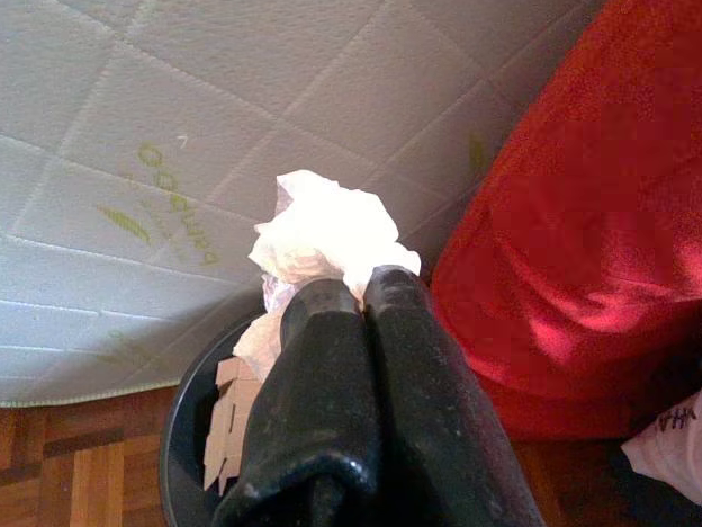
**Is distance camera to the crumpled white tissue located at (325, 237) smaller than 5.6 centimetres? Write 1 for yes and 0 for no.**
0

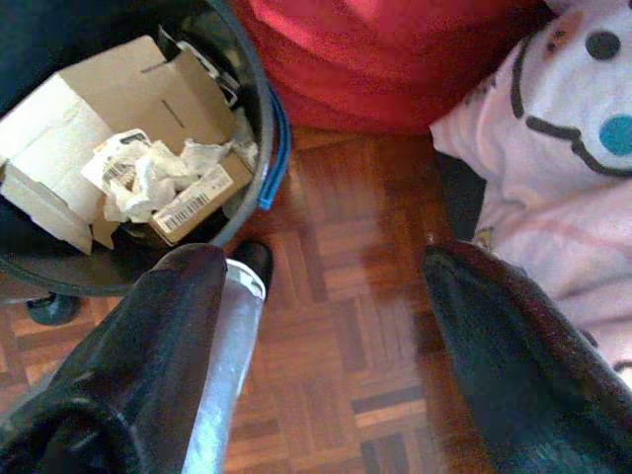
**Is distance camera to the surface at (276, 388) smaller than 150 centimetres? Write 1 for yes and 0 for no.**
1

